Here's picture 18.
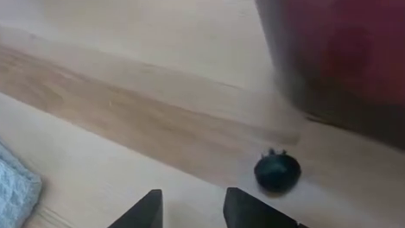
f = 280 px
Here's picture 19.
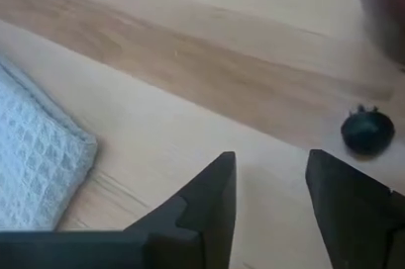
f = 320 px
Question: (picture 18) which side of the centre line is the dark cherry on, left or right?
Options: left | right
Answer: right

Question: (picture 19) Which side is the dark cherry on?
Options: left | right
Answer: right

